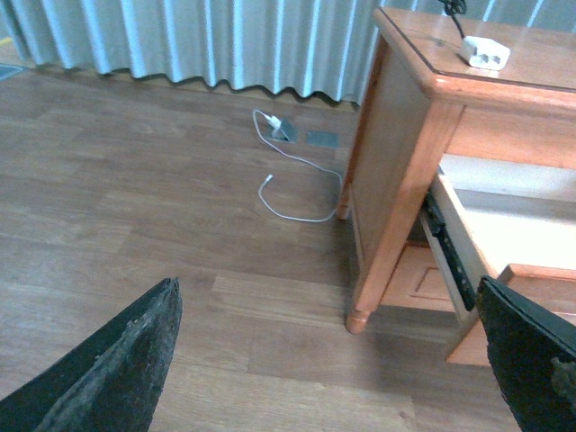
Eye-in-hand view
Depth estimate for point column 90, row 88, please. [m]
1.499m
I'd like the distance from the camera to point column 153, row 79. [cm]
163.8cm
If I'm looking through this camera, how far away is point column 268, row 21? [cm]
144.5cm
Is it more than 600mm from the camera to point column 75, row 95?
yes
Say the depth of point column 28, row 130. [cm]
119.4cm
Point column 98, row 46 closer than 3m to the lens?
yes
